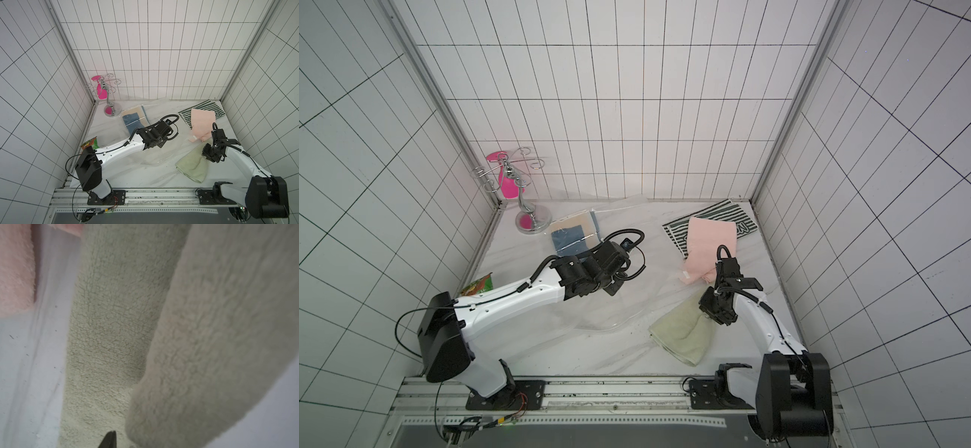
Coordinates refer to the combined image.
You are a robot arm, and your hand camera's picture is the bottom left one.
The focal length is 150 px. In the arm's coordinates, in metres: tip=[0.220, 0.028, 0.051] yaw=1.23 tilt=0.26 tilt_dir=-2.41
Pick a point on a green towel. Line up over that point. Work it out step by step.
Green towel: at (117, 338)
Going straight down, the gripper lands at: (152, 401)
Offset right in the image ≈ -0.025 m
Offset up in the image ≈ 0.055 m
Image right, in the arm's axes = (cos(yaw), sin(yaw)) = (cos(1.23), sin(1.23)) = (0.334, 0.942)
Image up, in the arm's axes = (-sin(yaw), cos(yaw)) = (-0.942, 0.334)
Move = offset right × image right + offset up × image up = -0.025 × (0.334, 0.942) + 0.055 × (-0.942, 0.334) = (-0.060, -0.005) m
New position = tip + move = (0.220, 0.028) + (-0.060, -0.005) = (0.160, 0.023) m
Distance to move = √((-0.060)² + (-0.005)²) = 0.060 m
Lined up to begin with (within 0.02 m)? 0.060 ≥ 0.02, so no
